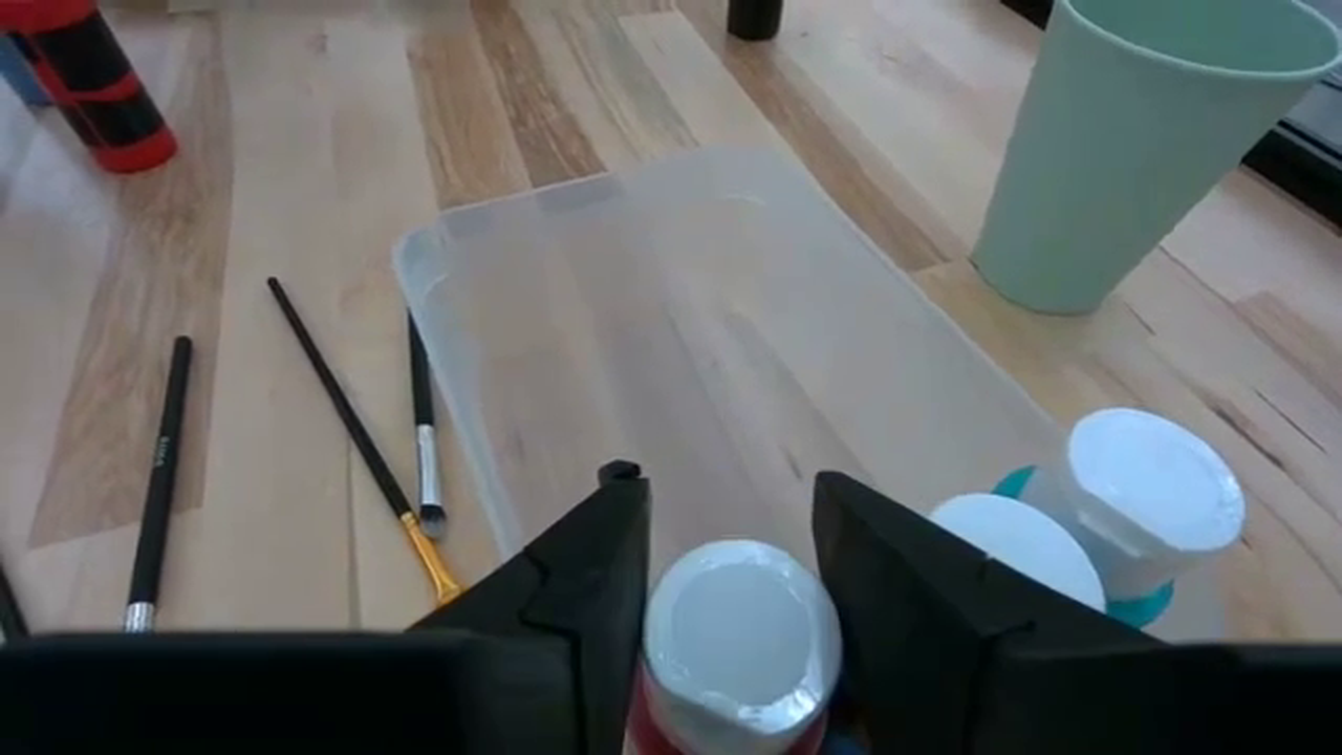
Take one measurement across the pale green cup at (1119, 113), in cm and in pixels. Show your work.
True size ≈ 7.4 cm
Edge pixels: (1043, 37), (1202, 195)
Apparent size = √((1202 - 1043)² + (195 - 37)²) = 224 px
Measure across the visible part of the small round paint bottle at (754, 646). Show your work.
True size ≈ 2.5 cm
Edge pixels: (644, 646), (839, 646)
Apparent size = 839 - 644 = 195 px
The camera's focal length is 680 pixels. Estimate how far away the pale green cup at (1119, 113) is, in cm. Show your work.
Distance = focal length × true size / apparent size = 680 × 7.4 / 224 = 22.5 cm
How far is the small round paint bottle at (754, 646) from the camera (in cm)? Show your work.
Distance = focal length × true size / apparent size = 680 × 2.5 / 195 = 8.7 cm
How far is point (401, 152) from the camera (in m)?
0.332
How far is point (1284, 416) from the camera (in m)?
0.247
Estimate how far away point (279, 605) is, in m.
0.190
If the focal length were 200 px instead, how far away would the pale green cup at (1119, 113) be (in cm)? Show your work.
Distance = focal length × true size / apparent size = 200 × 7.4 / 224 = 6.6 cm
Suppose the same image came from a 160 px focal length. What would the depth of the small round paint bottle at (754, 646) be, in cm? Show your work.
Distance = focal length × true size / apparent size = 160 × 2.5 / 195 = 2.1 cm
